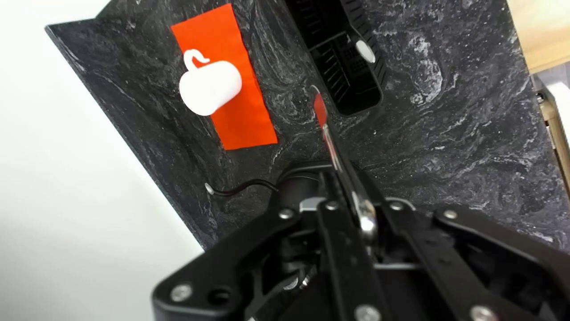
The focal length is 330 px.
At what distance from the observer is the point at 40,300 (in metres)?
0.477

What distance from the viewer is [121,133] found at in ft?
1.970

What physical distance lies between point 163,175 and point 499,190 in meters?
0.583

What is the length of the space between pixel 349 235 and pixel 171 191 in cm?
60.1

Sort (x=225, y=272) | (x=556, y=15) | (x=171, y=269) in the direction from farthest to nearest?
(x=171, y=269) → (x=556, y=15) → (x=225, y=272)

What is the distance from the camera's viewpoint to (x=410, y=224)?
115 mm

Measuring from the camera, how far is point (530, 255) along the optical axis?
0.099m

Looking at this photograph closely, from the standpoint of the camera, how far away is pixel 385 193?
1.869ft

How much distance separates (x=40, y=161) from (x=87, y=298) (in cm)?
22.7

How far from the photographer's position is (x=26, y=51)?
52.6 cm

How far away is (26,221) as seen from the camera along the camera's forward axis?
48.8 centimetres

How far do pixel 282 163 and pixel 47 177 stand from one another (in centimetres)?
38.5

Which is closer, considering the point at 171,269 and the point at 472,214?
the point at 472,214

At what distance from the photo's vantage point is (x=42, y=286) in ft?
1.588

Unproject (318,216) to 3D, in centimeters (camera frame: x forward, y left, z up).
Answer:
(11.9, -1.1, -2.0)

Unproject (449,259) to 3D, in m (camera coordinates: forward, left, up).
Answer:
(0.090, -0.045, -0.027)

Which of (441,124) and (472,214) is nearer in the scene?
(472,214)
